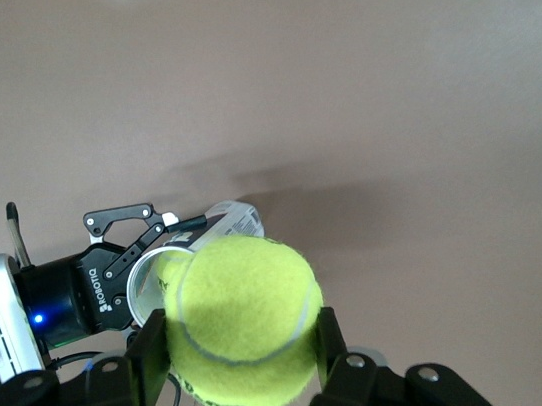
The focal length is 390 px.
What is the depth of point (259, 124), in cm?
46.6
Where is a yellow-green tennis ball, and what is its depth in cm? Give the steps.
Location: (244, 302)
Endpoints: (167, 320), (314, 331)
Apparent size = √((314 - 167)² + (331 - 320)²) = 147 px
Physical size ≈ 5.3 cm
Depth = focal length × physical size / apparent size = 390 × 5.3 / 147 = 14.1 cm
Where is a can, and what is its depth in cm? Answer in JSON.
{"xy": [229, 217], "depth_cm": 38.9}
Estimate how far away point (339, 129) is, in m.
0.442
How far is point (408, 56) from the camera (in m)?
0.407
